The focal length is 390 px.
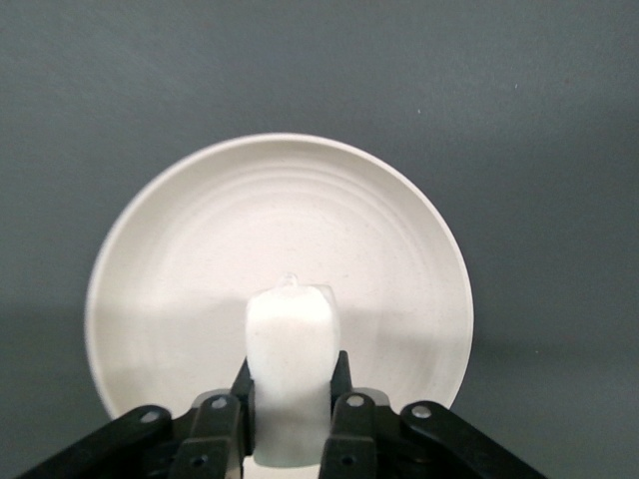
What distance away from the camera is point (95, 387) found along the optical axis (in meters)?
0.222

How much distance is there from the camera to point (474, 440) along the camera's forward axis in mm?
98

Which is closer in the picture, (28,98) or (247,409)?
(247,409)

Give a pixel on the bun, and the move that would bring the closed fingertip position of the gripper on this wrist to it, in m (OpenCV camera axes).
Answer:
(292, 339), offset (0.000, -0.029, -0.031)

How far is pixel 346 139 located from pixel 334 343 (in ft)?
0.411

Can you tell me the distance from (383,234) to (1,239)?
0.212 meters

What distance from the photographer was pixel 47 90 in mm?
206

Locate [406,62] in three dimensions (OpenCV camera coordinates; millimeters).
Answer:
(48, -103, 218)

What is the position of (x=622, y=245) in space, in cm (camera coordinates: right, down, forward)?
(18.5, 0.1, 23.7)

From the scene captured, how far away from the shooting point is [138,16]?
20.7 centimetres

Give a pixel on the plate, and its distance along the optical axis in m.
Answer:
(200, 249), 0.213 m

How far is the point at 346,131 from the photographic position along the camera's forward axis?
219 mm

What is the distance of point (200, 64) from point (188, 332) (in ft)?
0.488

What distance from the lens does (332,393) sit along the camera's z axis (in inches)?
5.00

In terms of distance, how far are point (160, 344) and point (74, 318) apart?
5.4 cm

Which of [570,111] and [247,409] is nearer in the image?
[247,409]

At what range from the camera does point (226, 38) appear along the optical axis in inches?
8.30

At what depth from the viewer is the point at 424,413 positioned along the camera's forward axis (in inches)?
4.28
